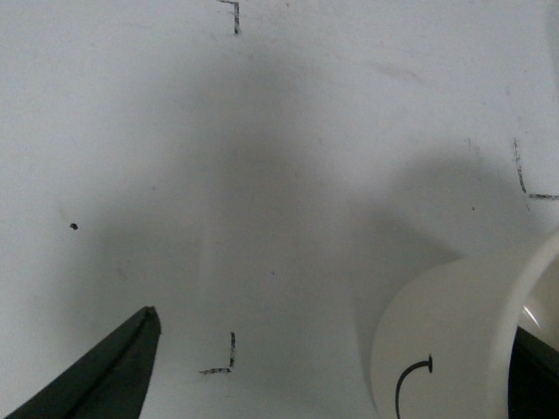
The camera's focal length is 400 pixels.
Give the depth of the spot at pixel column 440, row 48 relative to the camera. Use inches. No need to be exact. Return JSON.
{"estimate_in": 8}

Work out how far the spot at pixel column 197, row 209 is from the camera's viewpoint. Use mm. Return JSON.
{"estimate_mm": 167}

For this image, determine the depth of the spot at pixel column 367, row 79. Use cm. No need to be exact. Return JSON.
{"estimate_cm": 20}

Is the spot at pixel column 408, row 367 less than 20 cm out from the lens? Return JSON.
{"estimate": true}

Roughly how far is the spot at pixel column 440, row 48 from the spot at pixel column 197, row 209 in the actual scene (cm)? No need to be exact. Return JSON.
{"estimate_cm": 15}

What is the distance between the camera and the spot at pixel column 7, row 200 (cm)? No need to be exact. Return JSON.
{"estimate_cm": 16}

